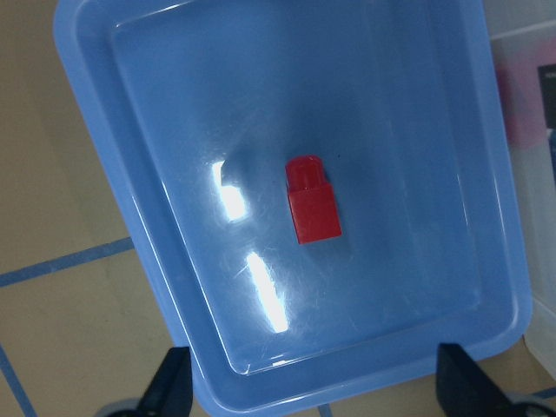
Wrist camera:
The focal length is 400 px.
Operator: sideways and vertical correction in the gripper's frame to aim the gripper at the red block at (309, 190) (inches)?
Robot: The sideways and vertical offset from the gripper's axis to the red block at (309, 190) is 0.3 in to the right and 2.3 in up.
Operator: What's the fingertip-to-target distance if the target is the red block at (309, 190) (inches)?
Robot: Distance from the claw tips to the red block at (309, 190) is estimated at 5.2 in.
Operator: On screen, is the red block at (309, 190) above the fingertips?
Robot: Yes.
